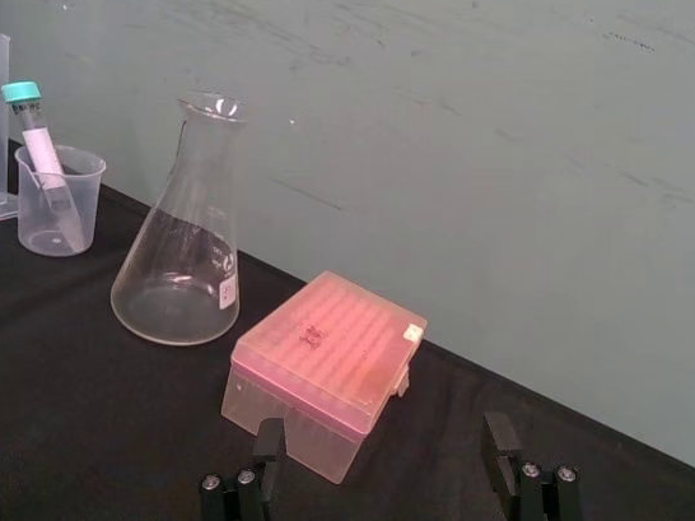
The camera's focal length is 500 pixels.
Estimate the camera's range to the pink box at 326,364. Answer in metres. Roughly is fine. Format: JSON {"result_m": 0.28}
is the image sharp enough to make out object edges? yes, edges are clear, slightly soft
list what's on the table conical flask, pink-lidded box, plastic beaker, capped tube
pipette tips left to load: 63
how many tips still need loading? There are 63 pipette tips left to load.
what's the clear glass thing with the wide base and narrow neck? an Erlenmeyer flask
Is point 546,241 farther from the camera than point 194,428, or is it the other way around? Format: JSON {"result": "point 546,241"}
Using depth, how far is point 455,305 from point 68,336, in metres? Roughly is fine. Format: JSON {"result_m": 0.51}
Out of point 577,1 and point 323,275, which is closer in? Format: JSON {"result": "point 323,275"}
